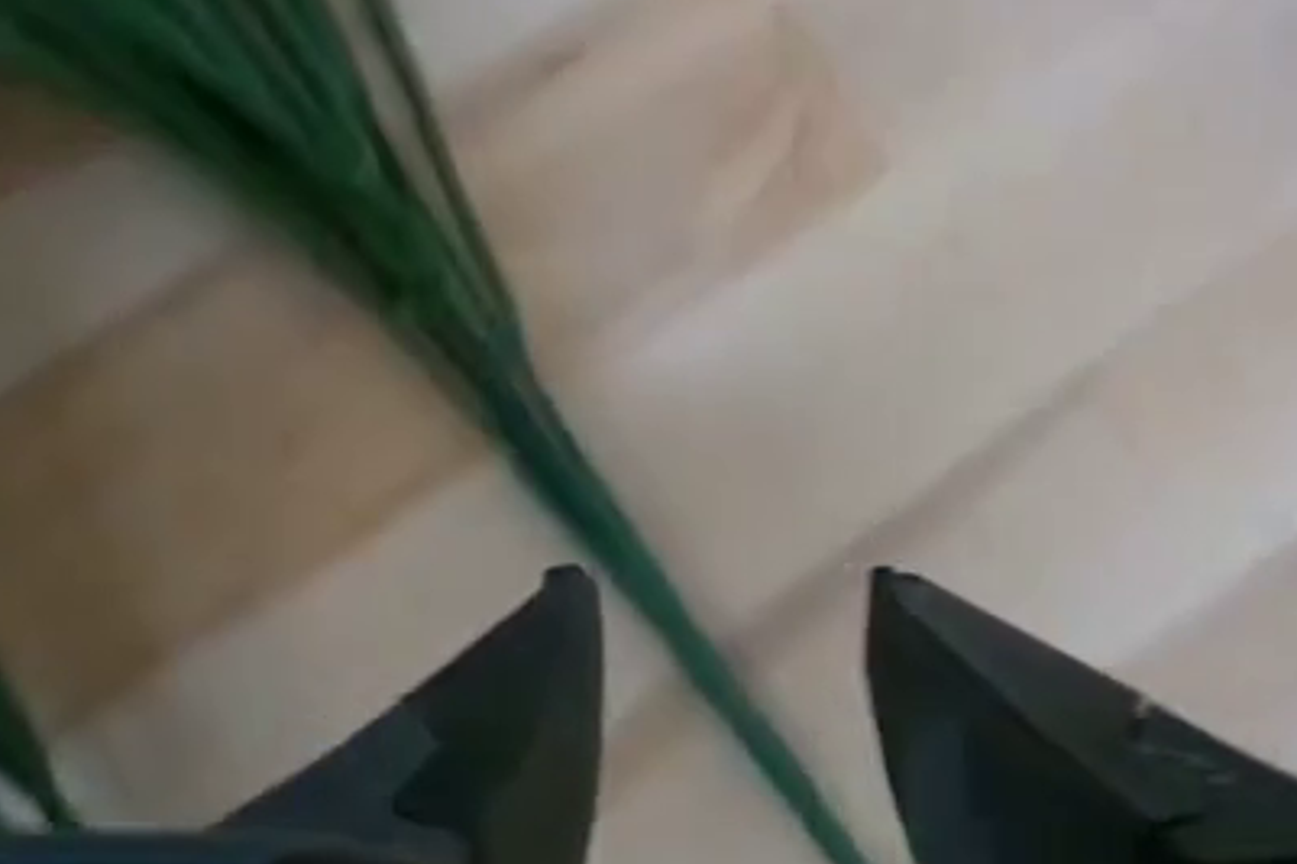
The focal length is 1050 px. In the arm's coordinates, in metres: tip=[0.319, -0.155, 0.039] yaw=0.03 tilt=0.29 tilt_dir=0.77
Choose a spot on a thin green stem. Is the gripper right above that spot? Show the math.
Thin green stem: at (687, 639)
Going straight down, the gripper lands at: (649, 515)
Error right in the picture ≈ 0.006 m
Error up in the picture ≈ -0.019 m
Picture right, in the arm's axes = (cos(yaw), sin(yaw)) = (cos(0.03), sin(0.03)) = (1.000, 0.030)
Picture up, in the arm's axes = (-sin(yaw), cos(yaw)) = (-0.030, 1.000)
Move = error right * picture right + error up * picture up = 0.006 * (1.000, 0.030) + (-0.019) * (-0.030, 1.000) = (0.007, -0.019) m
Goal = tip + move = (0.319, -0.155) + (0.007, -0.019) = (0.326, -0.174) m
Distance to move = sqrt(0.007^2 + (-0.019)^2) = 0.02025 m
Lined up (within 0.02 m)? 0.02025 >= 0.02, so no
